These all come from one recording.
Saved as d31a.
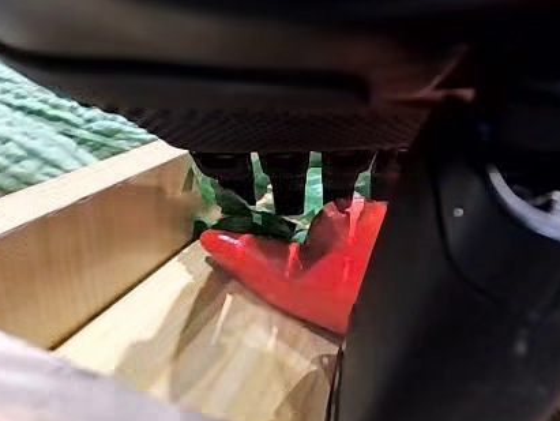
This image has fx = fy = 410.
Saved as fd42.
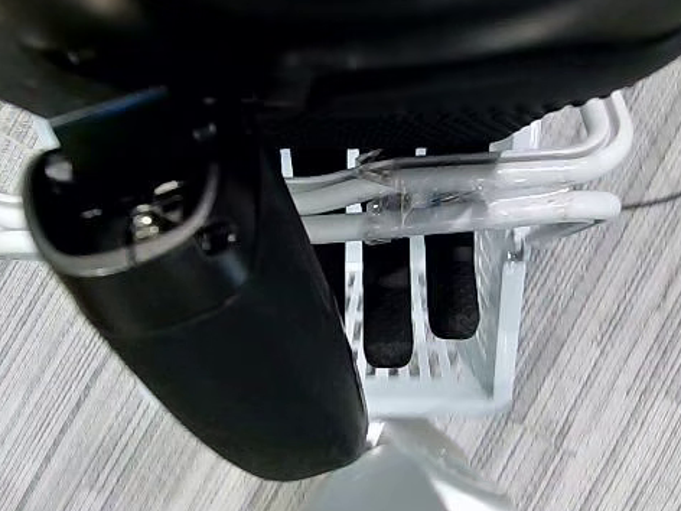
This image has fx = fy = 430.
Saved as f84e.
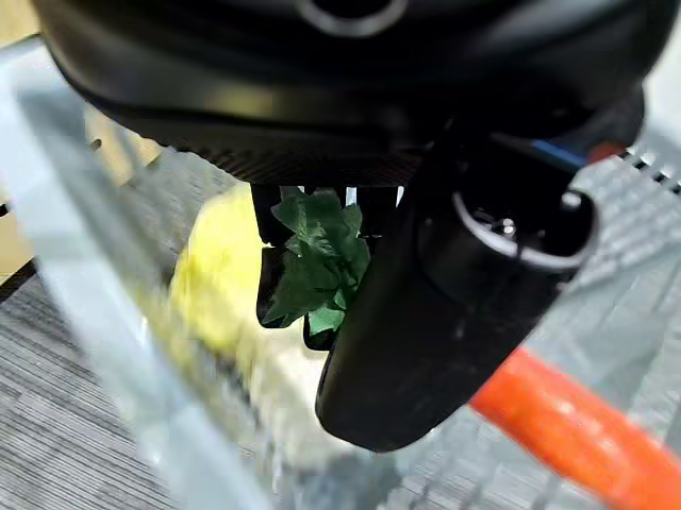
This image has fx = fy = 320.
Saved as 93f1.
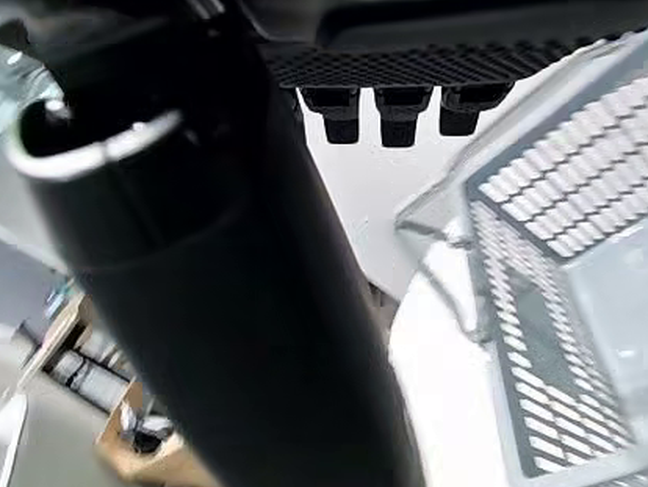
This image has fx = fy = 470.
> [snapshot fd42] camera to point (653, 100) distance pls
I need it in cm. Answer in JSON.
{"answer_cm": 60.7}
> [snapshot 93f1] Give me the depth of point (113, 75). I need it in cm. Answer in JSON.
{"answer_cm": 5.4}
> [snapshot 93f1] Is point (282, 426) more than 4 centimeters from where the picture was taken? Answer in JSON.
{"answer": true}
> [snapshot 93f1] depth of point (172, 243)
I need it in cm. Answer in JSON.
{"answer_cm": 5.6}
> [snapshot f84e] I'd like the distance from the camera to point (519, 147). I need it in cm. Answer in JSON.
{"answer_cm": 5.3}
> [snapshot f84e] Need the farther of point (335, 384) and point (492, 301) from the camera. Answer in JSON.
{"answer": "point (335, 384)"}
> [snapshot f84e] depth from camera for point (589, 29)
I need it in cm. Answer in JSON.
{"answer_cm": 4.0}
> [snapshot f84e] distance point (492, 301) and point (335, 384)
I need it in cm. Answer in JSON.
{"answer_cm": 5.1}
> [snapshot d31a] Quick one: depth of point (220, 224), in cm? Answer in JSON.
{"answer_cm": 19.2}
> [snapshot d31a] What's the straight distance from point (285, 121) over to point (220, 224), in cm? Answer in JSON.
{"answer_cm": 12.4}
